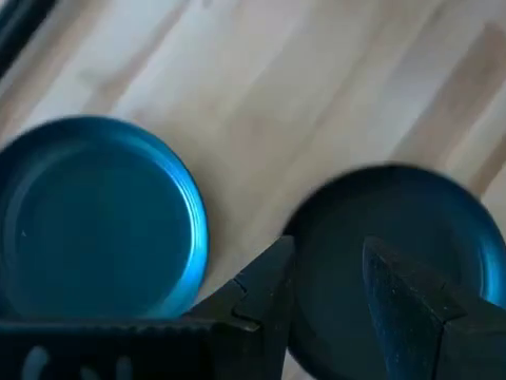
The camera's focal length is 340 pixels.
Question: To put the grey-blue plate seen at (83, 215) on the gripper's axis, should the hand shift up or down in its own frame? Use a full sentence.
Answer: To aim directly at the grey-blue plate seen at (83, 215), the end effector must shift, in its own frame, down.

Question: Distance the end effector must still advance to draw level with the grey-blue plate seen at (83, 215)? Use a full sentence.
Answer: To be level with the grey-blue plate seen at (83, 215), the gripper must still advance 6.8 inches.

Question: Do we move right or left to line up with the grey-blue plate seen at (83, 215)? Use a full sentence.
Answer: The grey-blue plate seen at (83, 215) lies to the gripper's left.

